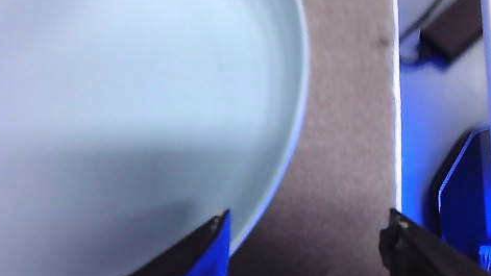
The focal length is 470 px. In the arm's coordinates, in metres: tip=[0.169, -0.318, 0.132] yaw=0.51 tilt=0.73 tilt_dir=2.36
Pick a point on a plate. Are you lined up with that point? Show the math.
Plate: at (139, 51)
Where the gripper would land if it went straight down: (363, 257)
Error right in the picture ≈ -0.097 m
Error up in the picture ≈ 0.094 m
Picture right, in the arm's axes = (cos(yaw), sin(yaw)) = (cos(0.51), sin(0.51)) = (0.873, 0.488)
Picture up, in the arm's axes = (-sin(yaw), cos(yaw)) = (-0.488, 0.873)
Move = error right × picture right + error up × picture up = -0.097 × (0.873, 0.488) + 0.094 × (-0.488, 0.873) = (-0.131, 0.035) m
Goal = tip + move = (0.169, -0.318) + (-0.131, 0.035) = (0.038, -0.283) m
Distance to move = √((-0.131)² + 0.035²) = 0.136 m
Lined up (within 0.02 m)? 0.136 ≥ 0.02, so no
